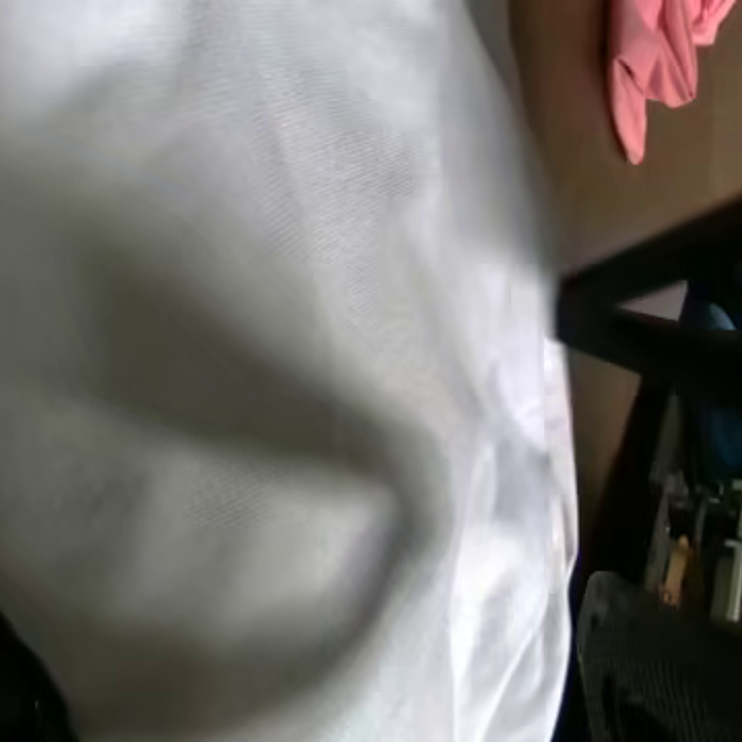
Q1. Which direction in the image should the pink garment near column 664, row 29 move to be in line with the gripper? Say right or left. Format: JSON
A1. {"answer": "left"}

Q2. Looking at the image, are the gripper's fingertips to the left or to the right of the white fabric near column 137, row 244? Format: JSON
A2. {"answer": "right"}

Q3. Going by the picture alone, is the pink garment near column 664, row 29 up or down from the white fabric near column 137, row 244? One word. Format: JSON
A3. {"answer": "up"}

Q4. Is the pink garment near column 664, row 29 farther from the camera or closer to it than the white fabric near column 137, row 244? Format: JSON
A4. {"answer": "farther"}

